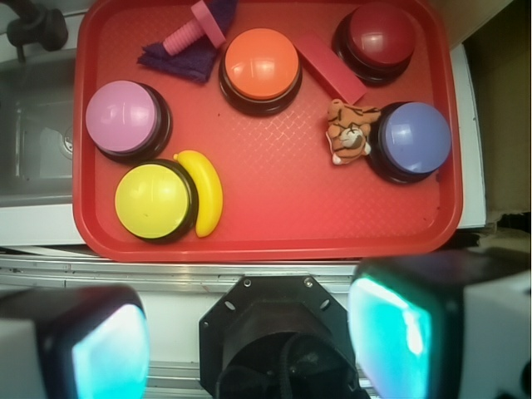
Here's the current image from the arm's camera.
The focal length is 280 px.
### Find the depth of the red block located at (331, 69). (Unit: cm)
28.0 cm

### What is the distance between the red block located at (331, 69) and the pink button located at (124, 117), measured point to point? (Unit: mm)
215 mm

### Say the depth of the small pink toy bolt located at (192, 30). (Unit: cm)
26.0 cm

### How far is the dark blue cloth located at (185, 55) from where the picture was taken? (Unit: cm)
28.0 cm

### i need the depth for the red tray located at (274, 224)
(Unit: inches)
11.4 in

